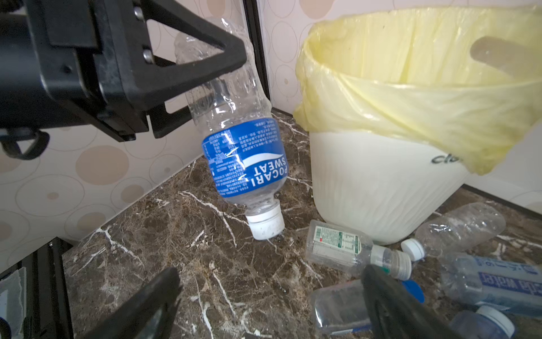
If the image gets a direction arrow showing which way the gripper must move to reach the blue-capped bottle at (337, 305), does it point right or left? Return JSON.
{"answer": "right"}

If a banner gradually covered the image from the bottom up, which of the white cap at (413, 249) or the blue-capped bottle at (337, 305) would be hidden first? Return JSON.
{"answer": "the blue-capped bottle"}

